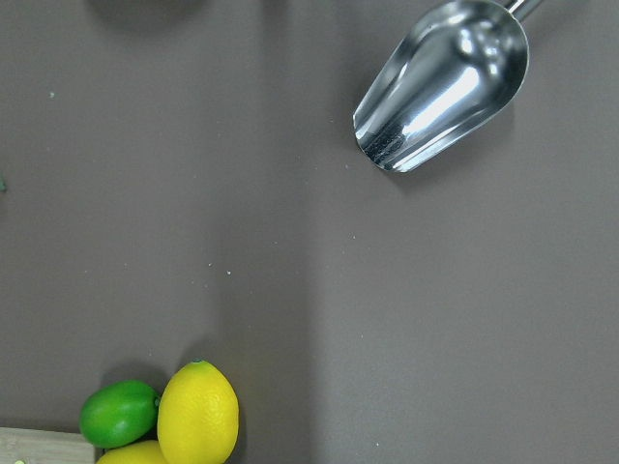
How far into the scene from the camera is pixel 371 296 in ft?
1.28

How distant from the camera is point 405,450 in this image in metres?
0.39

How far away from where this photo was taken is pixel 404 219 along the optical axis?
0.39 m

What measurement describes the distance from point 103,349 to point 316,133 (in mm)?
284

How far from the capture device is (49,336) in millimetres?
430

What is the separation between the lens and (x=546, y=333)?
0.37 m

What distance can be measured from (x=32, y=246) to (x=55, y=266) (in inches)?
1.25

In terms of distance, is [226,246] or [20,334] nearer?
[226,246]

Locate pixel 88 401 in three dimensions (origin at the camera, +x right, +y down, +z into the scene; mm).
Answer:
(-190, 146, 381)

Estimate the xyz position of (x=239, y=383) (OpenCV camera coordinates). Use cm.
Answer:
(-6.4, 13.8, 40.4)

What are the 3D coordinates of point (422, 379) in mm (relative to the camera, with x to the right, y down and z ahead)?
(96, 128, 383)

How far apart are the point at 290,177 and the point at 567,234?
23.8cm

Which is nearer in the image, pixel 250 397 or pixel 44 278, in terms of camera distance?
pixel 250 397

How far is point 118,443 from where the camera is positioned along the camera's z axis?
372 millimetres

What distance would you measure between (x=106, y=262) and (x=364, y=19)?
324 millimetres

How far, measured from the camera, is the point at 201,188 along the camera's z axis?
0.41 meters

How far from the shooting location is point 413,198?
1.267 ft

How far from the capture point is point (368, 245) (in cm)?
39.1

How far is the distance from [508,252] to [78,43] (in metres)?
0.44

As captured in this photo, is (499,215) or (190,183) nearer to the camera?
(499,215)

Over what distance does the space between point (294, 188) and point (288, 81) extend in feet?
0.32
